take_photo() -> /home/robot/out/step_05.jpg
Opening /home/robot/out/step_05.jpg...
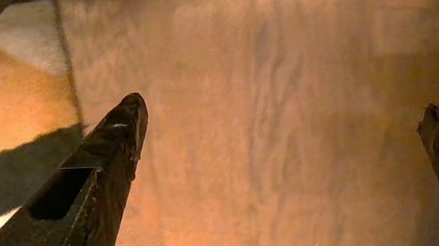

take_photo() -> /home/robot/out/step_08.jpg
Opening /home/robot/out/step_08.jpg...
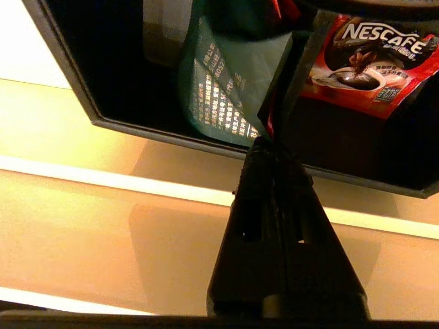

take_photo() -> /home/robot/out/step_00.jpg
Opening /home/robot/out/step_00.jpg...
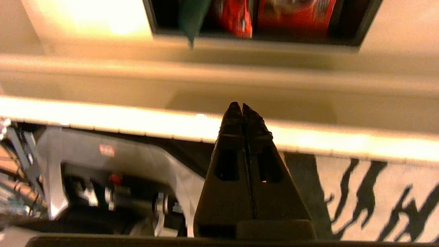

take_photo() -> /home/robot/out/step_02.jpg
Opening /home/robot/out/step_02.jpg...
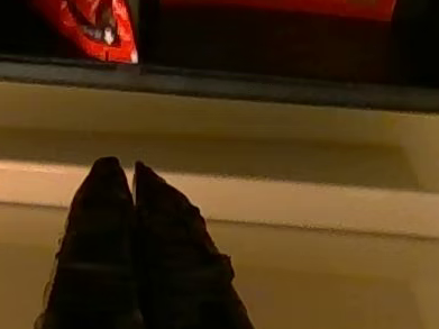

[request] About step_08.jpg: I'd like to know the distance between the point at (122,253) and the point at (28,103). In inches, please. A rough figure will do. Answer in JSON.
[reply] {"result_in": 5}
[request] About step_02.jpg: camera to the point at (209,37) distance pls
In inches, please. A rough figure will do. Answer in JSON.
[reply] {"result_in": 7}
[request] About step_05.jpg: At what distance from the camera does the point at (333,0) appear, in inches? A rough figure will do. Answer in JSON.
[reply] {"result_in": 15}
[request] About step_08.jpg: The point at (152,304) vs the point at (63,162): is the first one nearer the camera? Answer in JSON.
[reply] {"result": true}
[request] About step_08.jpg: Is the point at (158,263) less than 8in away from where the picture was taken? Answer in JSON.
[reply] {"result": true}
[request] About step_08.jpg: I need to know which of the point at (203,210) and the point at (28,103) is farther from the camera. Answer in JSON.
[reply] {"result": "point at (28,103)"}
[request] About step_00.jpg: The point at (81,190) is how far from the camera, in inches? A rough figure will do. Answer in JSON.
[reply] {"result_in": 21}
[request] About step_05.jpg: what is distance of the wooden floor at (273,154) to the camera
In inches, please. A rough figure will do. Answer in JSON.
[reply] {"result_in": 18}
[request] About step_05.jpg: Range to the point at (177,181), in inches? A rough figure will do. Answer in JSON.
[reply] {"result_in": 20}
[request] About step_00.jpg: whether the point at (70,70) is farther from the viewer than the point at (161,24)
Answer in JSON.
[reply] {"result": true}
